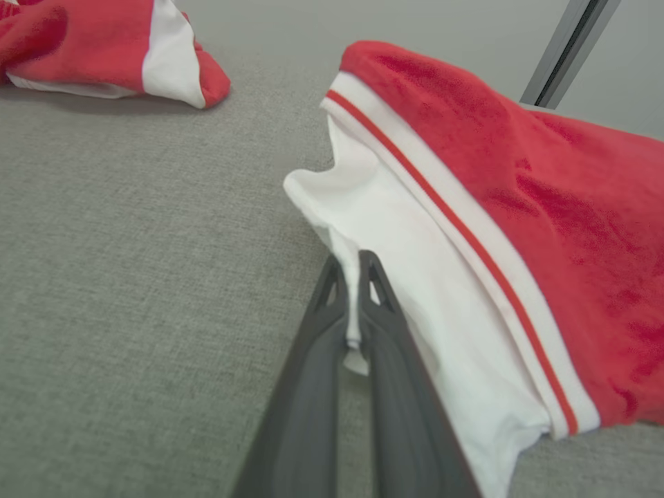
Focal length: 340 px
What's the z-distance of point (490, 237) from the camera in m? Round it.
0.12
Determine the distance from point (490, 237) to point (279, 288). I need it in m. Round it.
0.09
Please identify which of point (279, 288) and point (228, 367) is nearest the camera.
point (228, 367)
what depth is point (136, 346) at
I need it in m. Round it.
0.12
Point (292, 86) to point (136, 346), how far in m? Round it.
0.22
Need to know the nearer one: point (572, 155) or point (292, 86).
point (572, 155)
the depth at point (591, 65) in m? Round it.
0.51
